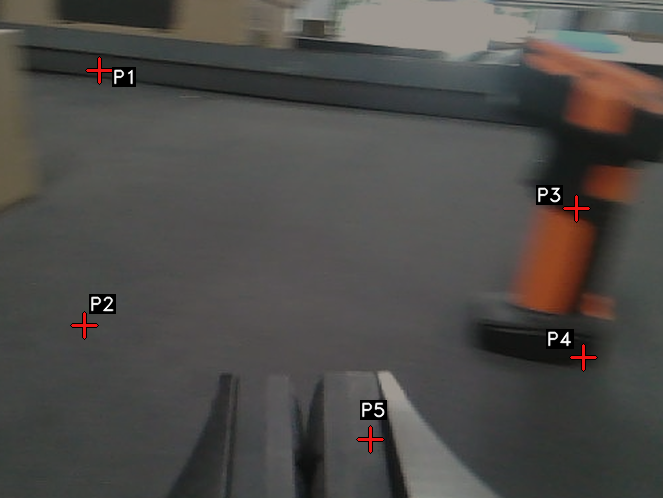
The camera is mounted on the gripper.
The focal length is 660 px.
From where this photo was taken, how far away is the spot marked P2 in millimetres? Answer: Roughly 413 millimeters from the viewpoint.
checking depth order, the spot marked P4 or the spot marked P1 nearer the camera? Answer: Going with the spot marked P4.
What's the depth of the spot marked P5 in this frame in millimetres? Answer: It's 98 millimeters away.
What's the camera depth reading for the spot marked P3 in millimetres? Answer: Maybe 359 millimeters.
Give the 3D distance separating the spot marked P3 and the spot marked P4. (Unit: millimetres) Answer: I get 97 millimeters.
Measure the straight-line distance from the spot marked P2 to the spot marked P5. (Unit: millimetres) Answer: roughly 354 millimeters
